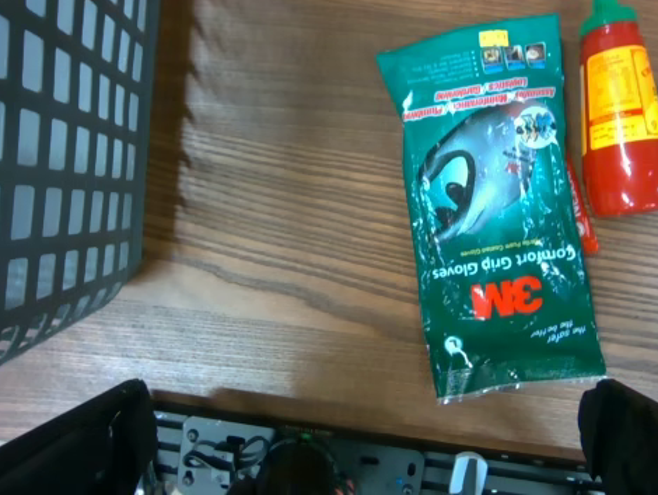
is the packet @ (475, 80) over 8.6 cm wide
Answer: Yes
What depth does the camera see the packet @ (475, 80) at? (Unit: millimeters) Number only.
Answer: 339
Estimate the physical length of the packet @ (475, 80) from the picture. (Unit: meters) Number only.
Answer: 0.282
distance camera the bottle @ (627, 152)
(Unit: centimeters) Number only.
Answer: 32.1
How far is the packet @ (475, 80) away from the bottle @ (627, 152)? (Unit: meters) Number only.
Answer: 0.121
